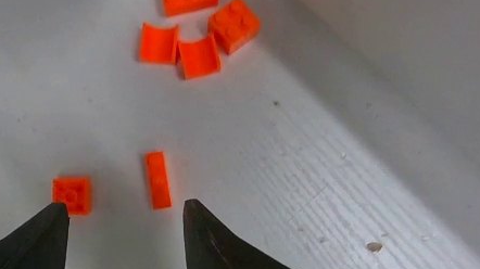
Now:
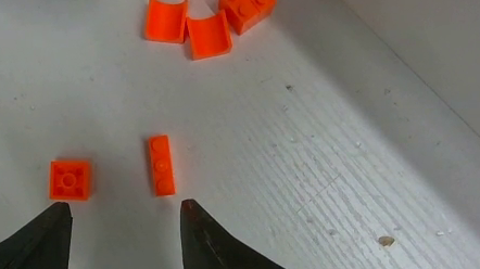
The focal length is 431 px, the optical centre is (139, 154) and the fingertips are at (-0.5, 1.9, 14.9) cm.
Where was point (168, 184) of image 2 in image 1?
[165, 197]
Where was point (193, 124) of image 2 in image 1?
[187, 140]
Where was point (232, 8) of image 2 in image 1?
[220, 31]
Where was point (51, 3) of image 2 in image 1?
[50, 31]
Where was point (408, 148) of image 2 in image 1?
[391, 158]
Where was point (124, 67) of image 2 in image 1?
[120, 88]
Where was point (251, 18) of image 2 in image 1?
[238, 40]
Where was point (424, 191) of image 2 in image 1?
[408, 198]
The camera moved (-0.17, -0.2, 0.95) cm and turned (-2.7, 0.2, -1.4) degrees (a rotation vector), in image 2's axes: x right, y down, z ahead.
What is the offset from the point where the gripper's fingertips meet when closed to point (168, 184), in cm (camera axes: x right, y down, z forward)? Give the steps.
Same point in image 1: (165, 197)
Lens distortion: small
Corrected for the turn = (165, 197) rotated by (2.7, -0.2, 1.4) degrees = (163, 177)
Disparity in y = 177 - 184 = -7 px, too small to triangulate
Depth ~ 16.8 cm
Right of the camera = (x - centre x) * depth / focal length = (168 - 139) * 16.8 / 431 = 1.1 cm
Down from the camera = (y - centre y) * depth / focal length = (184 - 154) * 16.8 / 431 = 1.2 cm
Offset = (right, down, depth) - fingertips = (1.1, 1.2, 16.8) - (-0.5, 1.9, 14.9) = (1.6, -0.7, 1.9) cm
If I closed now, would that point be between the fingertips? no
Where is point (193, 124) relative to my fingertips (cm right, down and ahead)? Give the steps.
Same point in image 1: (187, 140)
Lens distortion: small
Corrected for the turn = (187, 140) rotated by (2.7, -0.2, 1.4) degrees = (186, 121)
Disparity in x = 186 - 193 = -7 px, too small to triangulate
Depth ~ 17.6 cm
Right of the camera = (x - centre x) * depth / focal length = (193 - 139) * 17.6 / 431 = 2.2 cm
Down from the camera = (y - centre y) * depth / focal length = (124 - 154) * 17.6 / 431 = -1.2 cm
Offset = (right, down, depth) - fingertips = (2.2, -1.2, 17.6) - (-0.5, 1.9, 14.9) = (2.7, -3.1, 2.7) cm
If I closed now, would that point be between the fingertips? no
